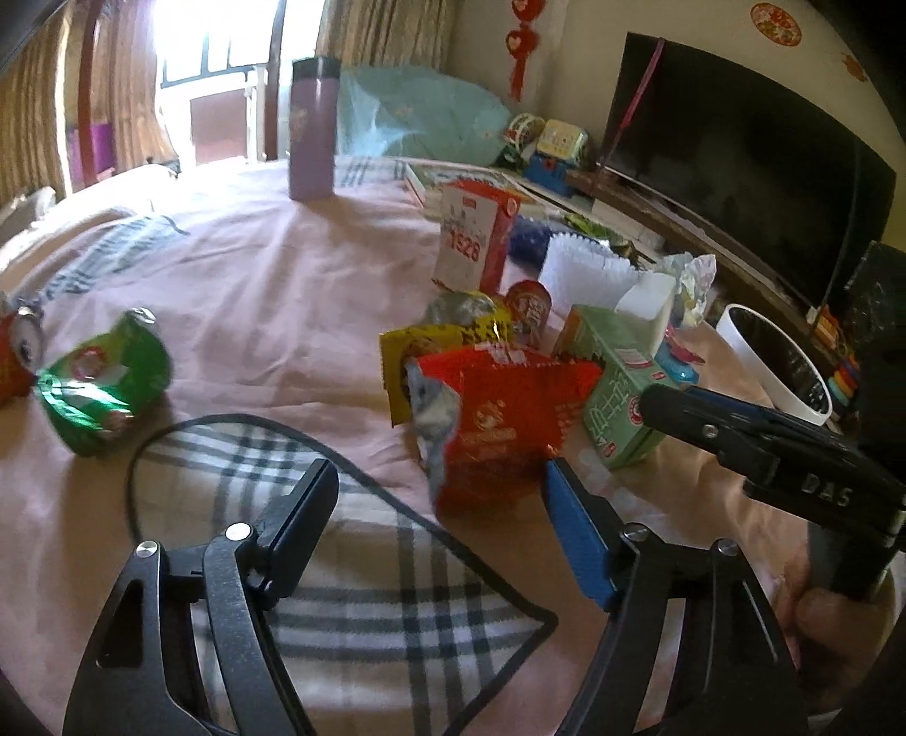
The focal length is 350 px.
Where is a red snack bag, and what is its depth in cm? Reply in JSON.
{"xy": [492, 410], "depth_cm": 11.7}
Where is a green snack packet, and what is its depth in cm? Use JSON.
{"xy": [593, 333], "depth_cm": 17.3}
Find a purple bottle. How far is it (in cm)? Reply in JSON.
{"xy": [316, 167], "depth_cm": 36.0}
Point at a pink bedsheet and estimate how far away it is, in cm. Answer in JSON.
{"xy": [275, 300], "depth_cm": 22.1}
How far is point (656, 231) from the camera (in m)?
0.962
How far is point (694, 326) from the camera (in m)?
0.283
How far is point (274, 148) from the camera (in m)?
1.855
